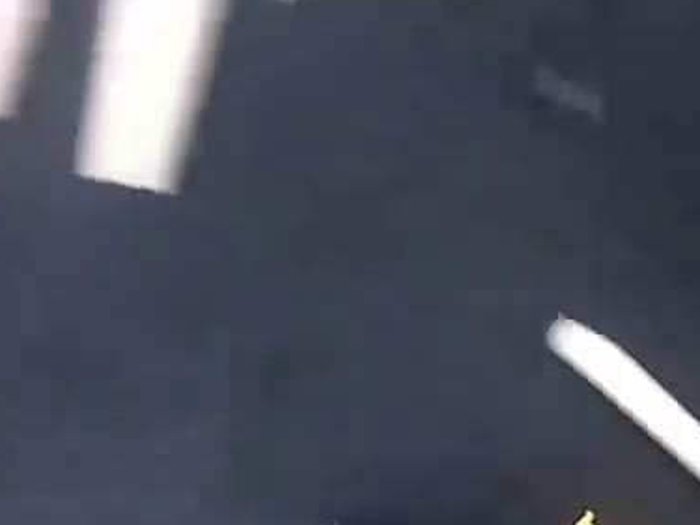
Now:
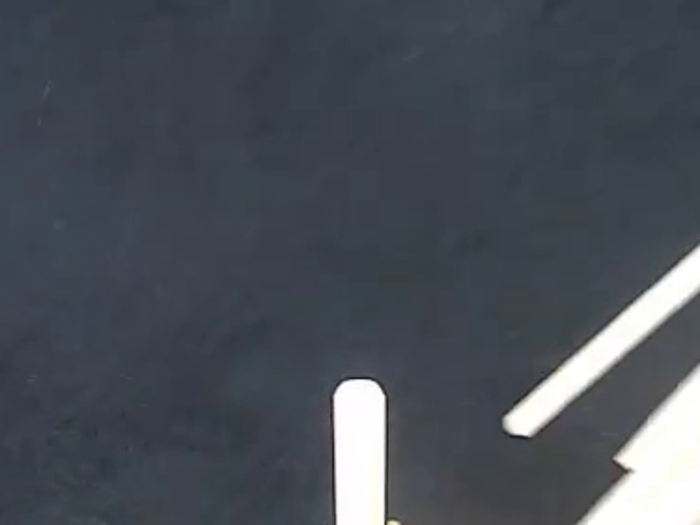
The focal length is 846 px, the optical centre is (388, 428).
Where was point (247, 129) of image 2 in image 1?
out of view
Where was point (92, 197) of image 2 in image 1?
out of view
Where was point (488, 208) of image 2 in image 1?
out of view
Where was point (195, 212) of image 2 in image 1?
out of view
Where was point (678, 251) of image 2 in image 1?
out of view
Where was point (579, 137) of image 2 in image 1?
out of view
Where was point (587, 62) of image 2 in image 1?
out of view
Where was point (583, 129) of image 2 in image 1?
out of view
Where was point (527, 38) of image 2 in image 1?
out of view
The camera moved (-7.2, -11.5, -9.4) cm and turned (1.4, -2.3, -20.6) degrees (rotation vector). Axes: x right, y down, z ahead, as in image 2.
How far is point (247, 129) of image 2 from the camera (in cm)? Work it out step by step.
Same point in image 1: out of view, so can't triangulate
Depth ≈ 20.3 cm
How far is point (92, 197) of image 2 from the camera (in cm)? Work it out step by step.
Same point in image 1: out of view, so can't triangulate
Depth ≈ 20.4 cm
